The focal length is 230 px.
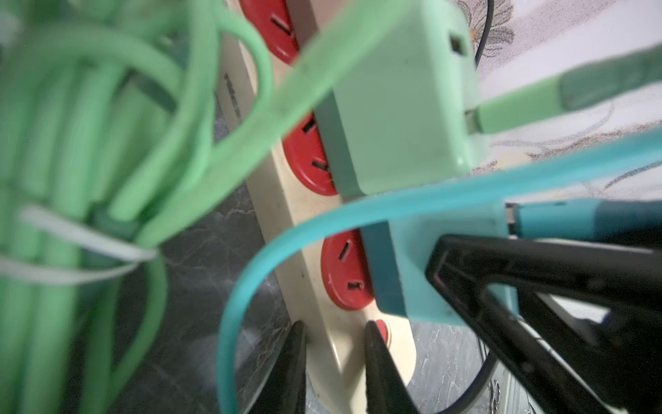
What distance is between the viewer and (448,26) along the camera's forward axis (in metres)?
0.06

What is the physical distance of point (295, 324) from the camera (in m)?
0.09

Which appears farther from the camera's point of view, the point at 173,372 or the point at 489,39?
the point at 489,39

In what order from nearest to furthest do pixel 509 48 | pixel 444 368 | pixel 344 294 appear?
pixel 344 294 → pixel 444 368 → pixel 509 48

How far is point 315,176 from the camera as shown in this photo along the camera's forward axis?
0.282 feet

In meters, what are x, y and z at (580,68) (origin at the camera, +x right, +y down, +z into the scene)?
(0.052, -0.027, 0.050)

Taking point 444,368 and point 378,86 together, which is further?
point 444,368

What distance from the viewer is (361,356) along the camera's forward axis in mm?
90

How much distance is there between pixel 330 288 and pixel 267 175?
0.04 meters

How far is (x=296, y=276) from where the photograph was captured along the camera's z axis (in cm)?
8.5

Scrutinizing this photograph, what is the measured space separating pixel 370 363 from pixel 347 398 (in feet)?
0.08

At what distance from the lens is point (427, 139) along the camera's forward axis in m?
0.06

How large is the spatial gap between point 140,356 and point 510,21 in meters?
0.49

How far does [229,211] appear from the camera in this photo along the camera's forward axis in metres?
0.08

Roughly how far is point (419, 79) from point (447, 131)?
0.57 inches

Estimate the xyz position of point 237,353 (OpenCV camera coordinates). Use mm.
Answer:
(-33, 47, 78)

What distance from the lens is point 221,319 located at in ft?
0.25
